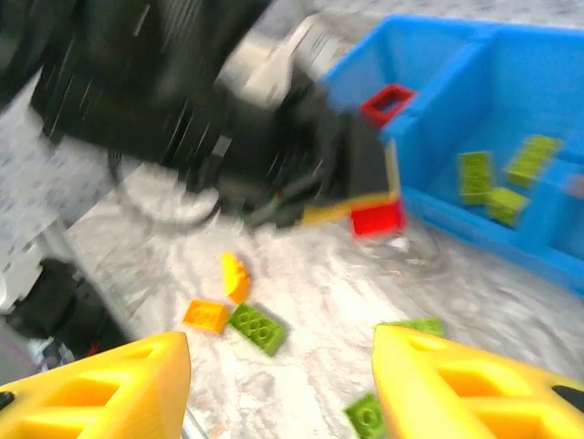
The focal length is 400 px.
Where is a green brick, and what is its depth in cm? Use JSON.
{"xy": [248, 322], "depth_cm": 44.7}
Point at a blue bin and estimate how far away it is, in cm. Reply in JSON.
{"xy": [492, 84], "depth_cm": 50.3}
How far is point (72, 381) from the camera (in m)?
0.070
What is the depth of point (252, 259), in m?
0.525
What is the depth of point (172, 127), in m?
0.170
